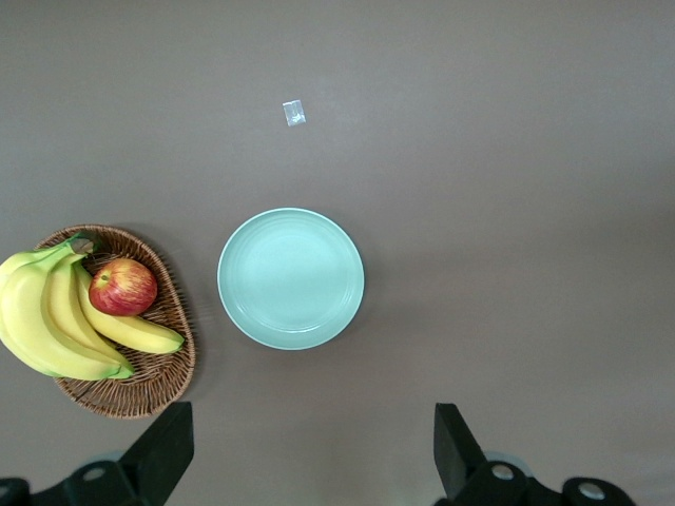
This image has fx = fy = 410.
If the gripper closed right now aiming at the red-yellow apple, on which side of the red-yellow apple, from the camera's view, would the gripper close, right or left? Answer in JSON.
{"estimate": "right"}
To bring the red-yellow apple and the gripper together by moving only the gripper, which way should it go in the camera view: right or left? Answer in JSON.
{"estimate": "left"}
